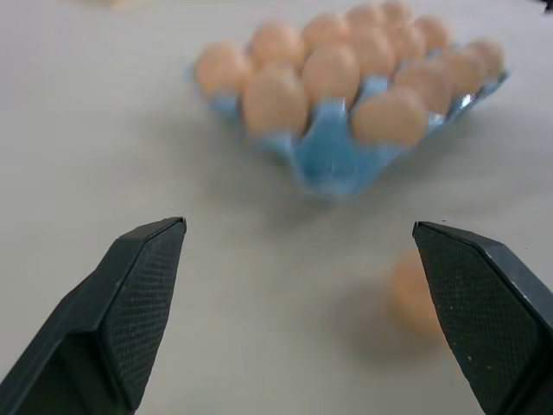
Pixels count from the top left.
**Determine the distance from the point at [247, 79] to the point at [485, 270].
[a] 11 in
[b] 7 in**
[b] 7 in

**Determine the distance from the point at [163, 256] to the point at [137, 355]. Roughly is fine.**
1 in

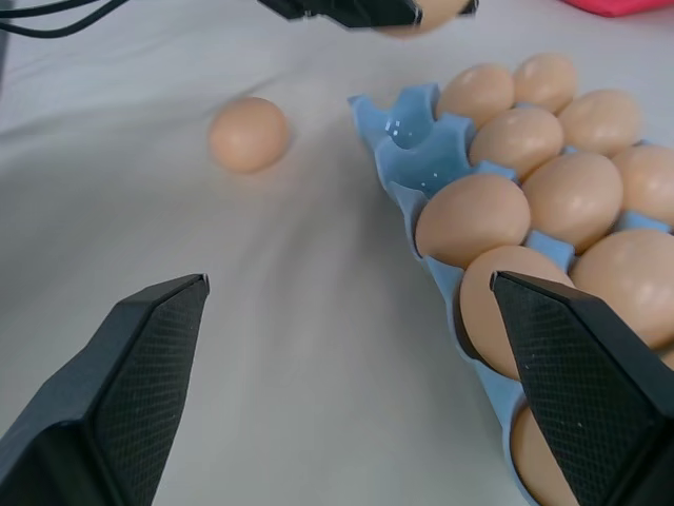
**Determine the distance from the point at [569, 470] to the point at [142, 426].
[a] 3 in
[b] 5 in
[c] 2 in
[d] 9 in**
[a] 3 in

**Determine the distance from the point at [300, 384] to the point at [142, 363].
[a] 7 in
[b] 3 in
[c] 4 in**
[c] 4 in

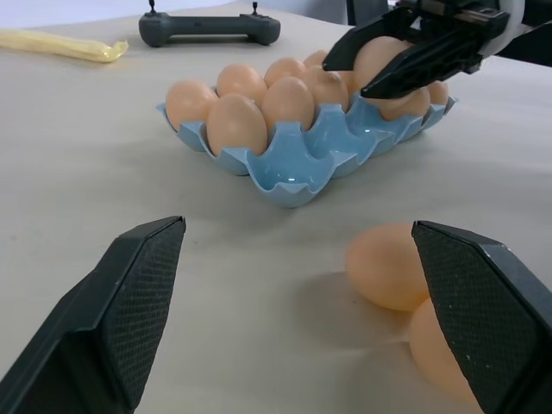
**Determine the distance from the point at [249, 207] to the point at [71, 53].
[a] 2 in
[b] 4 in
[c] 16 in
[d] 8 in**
[c] 16 in

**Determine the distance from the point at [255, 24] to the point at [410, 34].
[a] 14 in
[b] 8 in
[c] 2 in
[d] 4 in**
[a] 14 in

